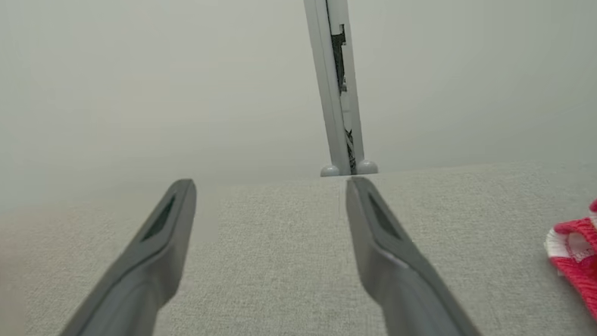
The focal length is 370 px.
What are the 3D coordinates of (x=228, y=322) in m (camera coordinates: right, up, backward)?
(-0.050, -0.109, -0.263)

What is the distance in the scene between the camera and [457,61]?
62.4cm

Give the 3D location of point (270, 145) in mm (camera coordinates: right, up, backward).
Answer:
(-57, 45, -731)

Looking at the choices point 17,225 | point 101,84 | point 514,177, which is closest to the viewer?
point 514,177

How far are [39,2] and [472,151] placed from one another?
0.85 meters

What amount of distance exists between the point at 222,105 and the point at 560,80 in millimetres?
567

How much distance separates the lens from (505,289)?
25.4 cm

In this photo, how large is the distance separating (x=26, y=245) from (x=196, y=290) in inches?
11.50

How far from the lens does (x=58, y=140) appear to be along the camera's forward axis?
79.0 centimetres

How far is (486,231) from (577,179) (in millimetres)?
125

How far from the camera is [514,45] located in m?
0.60

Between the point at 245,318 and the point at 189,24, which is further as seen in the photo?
the point at 189,24

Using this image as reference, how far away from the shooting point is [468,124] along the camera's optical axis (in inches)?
26.21

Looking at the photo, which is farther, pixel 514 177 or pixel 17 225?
pixel 17 225

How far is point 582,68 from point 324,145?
42.1 cm

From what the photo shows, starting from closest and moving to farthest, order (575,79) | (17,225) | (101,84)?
(17,225) < (575,79) < (101,84)

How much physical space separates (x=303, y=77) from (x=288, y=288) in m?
0.46

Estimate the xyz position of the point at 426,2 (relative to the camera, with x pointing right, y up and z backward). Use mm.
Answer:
(198, 258, -592)

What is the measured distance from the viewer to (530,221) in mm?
312

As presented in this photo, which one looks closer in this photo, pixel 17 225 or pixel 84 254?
pixel 84 254

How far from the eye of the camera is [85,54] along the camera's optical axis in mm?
695

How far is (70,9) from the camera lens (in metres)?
0.66

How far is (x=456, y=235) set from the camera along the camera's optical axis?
30.9 cm
